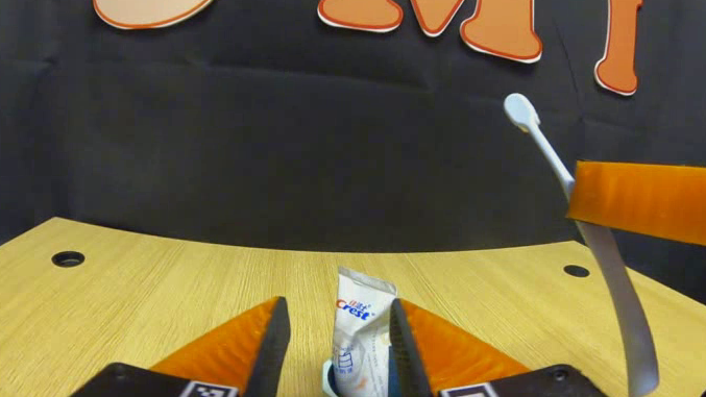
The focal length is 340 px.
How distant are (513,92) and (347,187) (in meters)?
0.337

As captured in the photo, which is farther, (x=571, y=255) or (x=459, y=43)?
(x=571, y=255)

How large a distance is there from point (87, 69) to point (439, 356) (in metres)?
0.632

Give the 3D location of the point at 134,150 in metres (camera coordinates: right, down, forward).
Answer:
(-0.356, -0.078, 0.454)

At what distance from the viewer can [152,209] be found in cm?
49.9

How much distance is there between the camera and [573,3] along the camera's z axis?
1.436 ft

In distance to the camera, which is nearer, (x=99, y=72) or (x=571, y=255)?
(x=99, y=72)

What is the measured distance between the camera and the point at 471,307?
0.452m

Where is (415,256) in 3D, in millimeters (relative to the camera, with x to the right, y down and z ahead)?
(113, 122, 591)

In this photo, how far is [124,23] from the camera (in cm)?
37.0

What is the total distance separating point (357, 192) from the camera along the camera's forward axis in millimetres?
529

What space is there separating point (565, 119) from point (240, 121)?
1.880 ft

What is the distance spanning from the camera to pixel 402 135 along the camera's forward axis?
501 mm

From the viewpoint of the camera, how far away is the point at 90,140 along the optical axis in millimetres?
434

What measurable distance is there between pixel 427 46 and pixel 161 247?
1.882ft

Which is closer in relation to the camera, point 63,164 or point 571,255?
point 63,164

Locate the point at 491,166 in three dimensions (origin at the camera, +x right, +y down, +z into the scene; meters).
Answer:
(0.242, -0.058, 0.543)

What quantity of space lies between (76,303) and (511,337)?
0.577m

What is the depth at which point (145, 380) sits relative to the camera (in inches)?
2.81

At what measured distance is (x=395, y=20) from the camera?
0.425 metres

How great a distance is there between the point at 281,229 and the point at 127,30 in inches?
18.08
